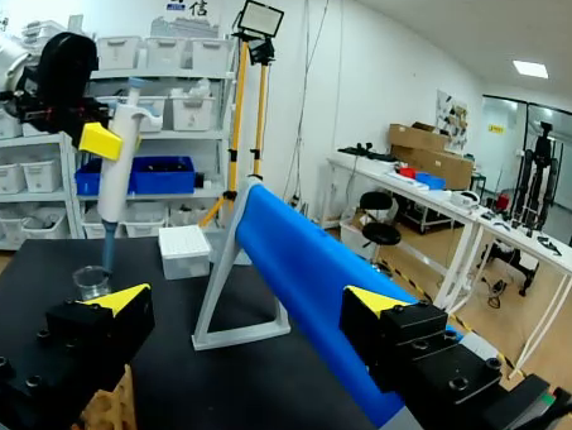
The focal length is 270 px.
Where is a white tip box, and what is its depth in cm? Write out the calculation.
Location: (183, 251)
Edges: (161, 255), (211, 248)
Apparent span = √((211 - 161)² + (255 - 248)²) = 50 px
True span ≈ 10.7 cm
Depth = focal length × true span / apparent span = 270 × 10.7 / 50 = 57.8 cm
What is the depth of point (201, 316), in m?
0.356
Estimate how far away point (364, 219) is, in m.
2.138
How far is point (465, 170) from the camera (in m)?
2.477
